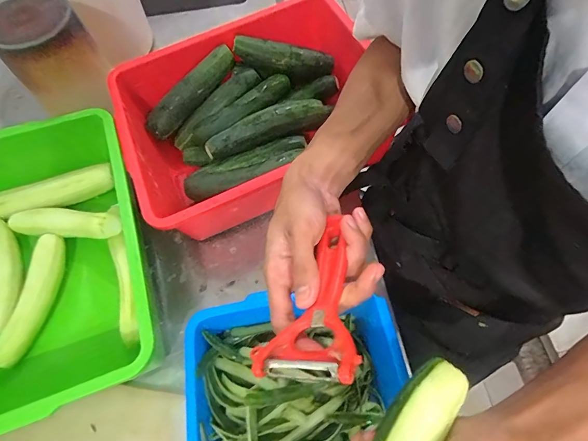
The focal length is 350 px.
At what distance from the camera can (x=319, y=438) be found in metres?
0.390

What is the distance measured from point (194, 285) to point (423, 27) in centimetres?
43.7

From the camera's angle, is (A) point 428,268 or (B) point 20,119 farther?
(B) point 20,119

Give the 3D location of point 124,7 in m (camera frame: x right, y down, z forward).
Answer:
(-0.376, -0.474, 0.770)

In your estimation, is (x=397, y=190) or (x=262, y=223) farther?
(x=262, y=223)

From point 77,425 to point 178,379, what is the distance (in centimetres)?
12.6

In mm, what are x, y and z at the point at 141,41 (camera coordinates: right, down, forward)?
(-396, -463, 899)

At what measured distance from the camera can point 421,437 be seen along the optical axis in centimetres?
25.2

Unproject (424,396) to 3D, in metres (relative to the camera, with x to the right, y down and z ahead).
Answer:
(0.102, 0.137, 0.271)

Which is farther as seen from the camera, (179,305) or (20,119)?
(20,119)

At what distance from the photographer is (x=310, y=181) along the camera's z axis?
12.64 inches

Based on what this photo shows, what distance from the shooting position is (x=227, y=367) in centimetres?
42.0

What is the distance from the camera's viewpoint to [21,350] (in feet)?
1.478

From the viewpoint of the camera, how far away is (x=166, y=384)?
0.468 meters

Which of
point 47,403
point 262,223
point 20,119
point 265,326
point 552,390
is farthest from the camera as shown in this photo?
point 20,119

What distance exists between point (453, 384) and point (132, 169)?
0.469 m

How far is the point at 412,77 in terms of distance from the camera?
308 mm

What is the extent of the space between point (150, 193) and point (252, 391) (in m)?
0.295

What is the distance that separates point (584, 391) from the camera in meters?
0.257

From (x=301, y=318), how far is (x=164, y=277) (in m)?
0.345

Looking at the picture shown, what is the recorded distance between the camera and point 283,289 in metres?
0.269

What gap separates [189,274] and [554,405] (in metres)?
0.453

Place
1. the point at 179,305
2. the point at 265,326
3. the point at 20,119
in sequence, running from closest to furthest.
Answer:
the point at 265,326
the point at 179,305
the point at 20,119
